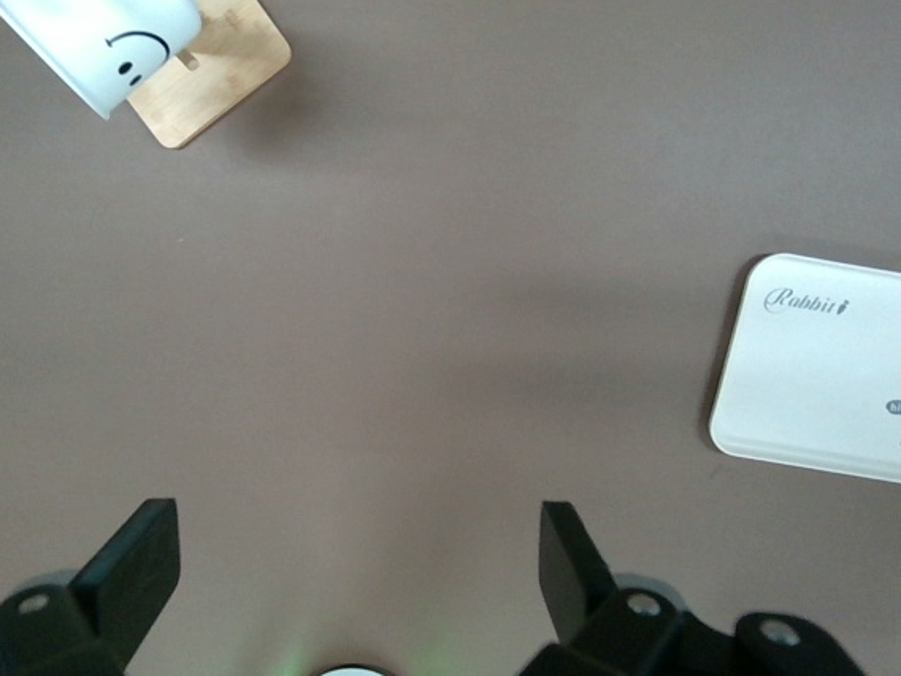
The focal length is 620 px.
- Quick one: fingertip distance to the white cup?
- Estimated at 296 mm.
